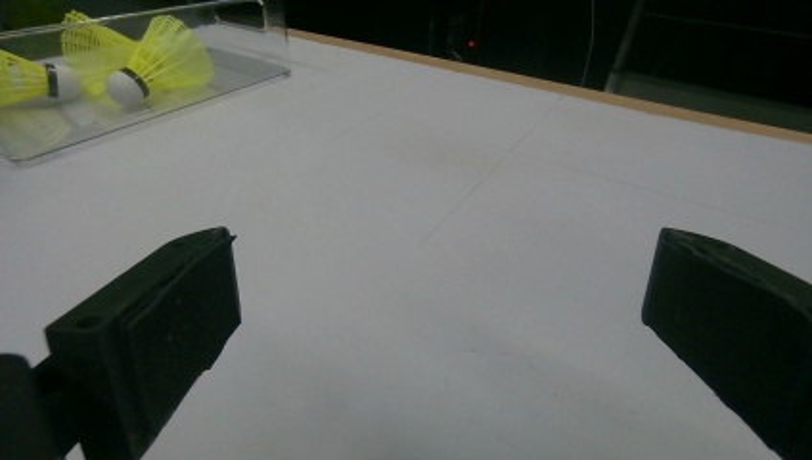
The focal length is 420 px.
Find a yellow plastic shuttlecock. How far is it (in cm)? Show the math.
Location: (171, 64)
Opposite edges: (146, 97), (194, 32)
Apparent size = sqrt((194 - 146)**2 + (97 - 32)**2) = 81 px
Real size ~ 6.6 cm
Distance = focal length * real size / apparent size = 420 * 6.6 / 81 = 34.2 cm
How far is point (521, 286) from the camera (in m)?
0.199
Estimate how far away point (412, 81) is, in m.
0.428
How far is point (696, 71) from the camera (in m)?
1.326
